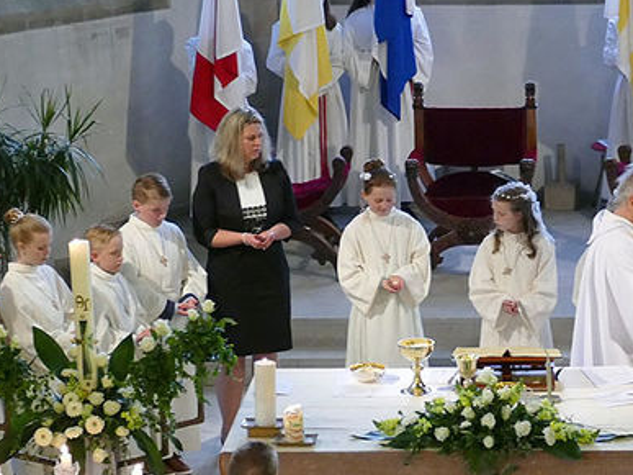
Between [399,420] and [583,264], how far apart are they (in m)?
1.93

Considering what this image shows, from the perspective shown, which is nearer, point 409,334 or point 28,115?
point 409,334

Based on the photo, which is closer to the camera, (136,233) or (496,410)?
(496,410)

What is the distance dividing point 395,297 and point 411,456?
2.89 meters

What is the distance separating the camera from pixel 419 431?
771 cm

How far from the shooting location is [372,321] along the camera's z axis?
34.8 ft

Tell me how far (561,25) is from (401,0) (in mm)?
1837

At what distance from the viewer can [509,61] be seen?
15.8m

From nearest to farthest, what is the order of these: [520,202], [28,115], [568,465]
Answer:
[568,465] < [520,202] < [28,115]

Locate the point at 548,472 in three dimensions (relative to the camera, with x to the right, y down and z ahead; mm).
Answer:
(853, 863, 7671)

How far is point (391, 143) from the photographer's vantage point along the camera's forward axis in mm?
14901

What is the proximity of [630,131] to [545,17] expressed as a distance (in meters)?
1.22

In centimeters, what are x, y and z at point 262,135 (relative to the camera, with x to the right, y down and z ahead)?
(-26, -50, 1027)

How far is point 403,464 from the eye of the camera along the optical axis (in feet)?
25.4

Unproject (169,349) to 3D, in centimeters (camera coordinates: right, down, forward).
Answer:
(-56, 42, 799)

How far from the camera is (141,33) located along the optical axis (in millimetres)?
15035

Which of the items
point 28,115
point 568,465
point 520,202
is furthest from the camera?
point 28,115

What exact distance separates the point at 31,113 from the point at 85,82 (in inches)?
23.0

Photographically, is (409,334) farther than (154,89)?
No

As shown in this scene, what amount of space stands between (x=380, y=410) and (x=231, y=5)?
242 inches

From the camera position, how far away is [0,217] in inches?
494

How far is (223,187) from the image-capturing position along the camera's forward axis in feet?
33.9

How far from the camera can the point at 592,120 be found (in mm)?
15757
